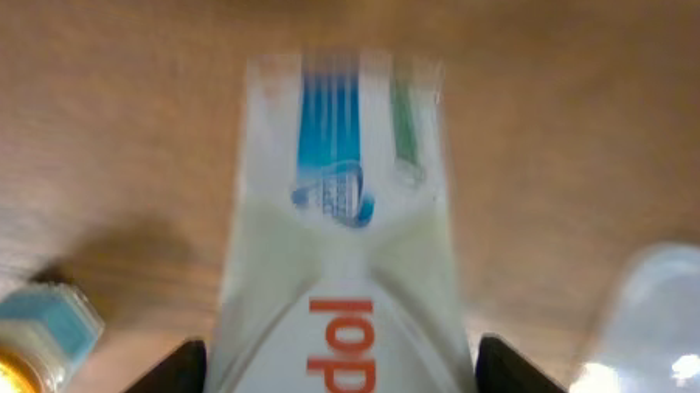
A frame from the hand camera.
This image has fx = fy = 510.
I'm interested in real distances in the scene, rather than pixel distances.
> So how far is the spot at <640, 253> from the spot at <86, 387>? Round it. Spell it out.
twenty-six centimetres
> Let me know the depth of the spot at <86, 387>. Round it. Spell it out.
twenty-three centimetres
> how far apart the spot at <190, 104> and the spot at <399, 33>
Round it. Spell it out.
nine centimetres
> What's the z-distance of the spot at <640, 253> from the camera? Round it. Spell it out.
twenty-two centimetres
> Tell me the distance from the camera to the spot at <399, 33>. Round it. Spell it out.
nineteen centimetres
